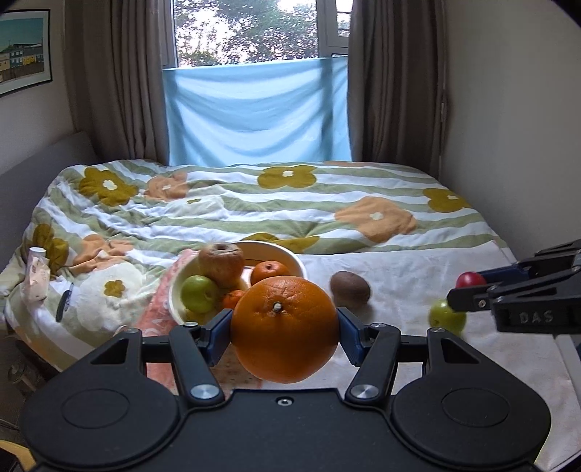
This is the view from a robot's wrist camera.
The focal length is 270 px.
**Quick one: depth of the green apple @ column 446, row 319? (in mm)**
287 millimeters

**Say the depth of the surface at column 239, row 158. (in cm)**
159.0 centimeters

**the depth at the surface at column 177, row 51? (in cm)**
120.5 centimeters

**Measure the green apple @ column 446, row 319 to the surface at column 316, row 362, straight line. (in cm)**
25.2 centimeters

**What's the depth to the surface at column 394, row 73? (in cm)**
113.8 centimeters

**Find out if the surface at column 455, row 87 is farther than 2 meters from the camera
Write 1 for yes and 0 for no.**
0

